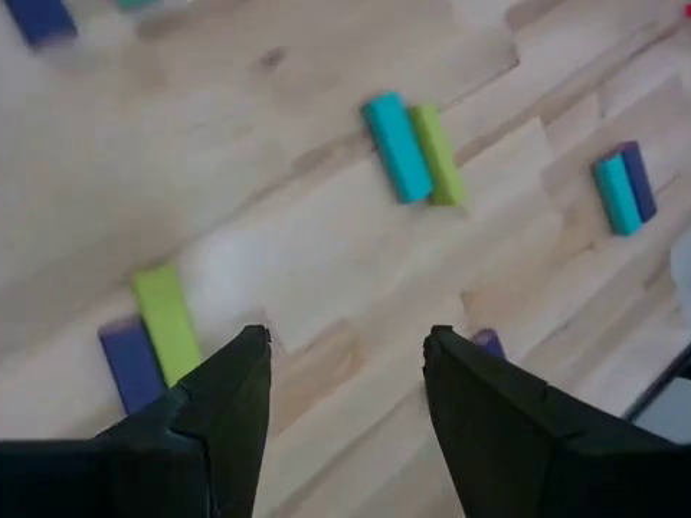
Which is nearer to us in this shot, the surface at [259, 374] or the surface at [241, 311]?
The surface at [259, 374]
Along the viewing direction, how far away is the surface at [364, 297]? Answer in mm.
338 mm
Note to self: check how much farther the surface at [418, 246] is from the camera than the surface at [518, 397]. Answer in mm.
284 mm
